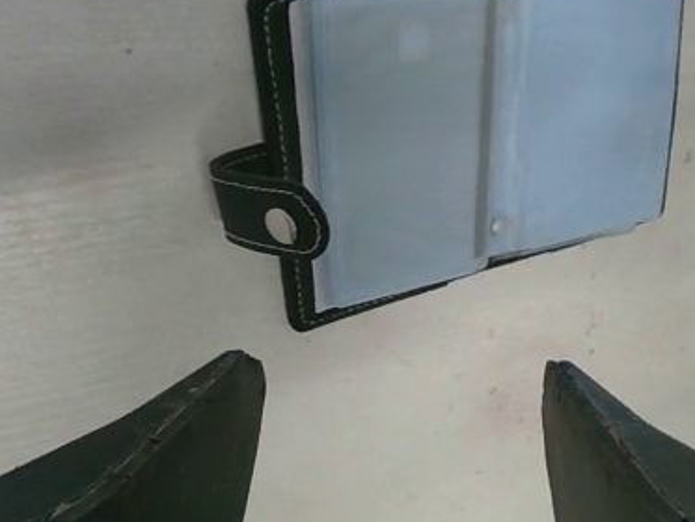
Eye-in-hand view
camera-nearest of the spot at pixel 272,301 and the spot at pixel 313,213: The spot at pixel 313,213
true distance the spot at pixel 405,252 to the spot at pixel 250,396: 123 mm
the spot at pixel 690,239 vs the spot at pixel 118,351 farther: The spot at pixel 690,239
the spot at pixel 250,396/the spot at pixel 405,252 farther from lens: The spot at pixel 405,252
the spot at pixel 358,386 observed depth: 282 mm
